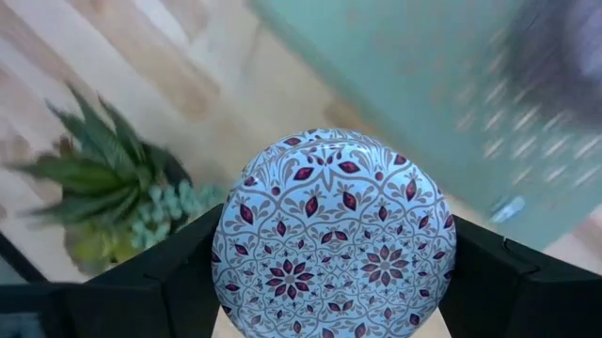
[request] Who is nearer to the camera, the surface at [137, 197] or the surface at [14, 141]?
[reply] The surface at [137, 197].
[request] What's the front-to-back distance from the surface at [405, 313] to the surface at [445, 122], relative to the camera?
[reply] About 174 mm.
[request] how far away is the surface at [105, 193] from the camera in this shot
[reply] About 196 mm.
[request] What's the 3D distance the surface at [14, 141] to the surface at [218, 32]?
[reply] About 243 mm.
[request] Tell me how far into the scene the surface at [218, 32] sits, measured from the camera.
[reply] About 270 mm.
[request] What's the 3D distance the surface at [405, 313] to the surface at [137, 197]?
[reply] About 189 mm.
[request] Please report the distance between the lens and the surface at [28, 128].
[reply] About 306 mm.
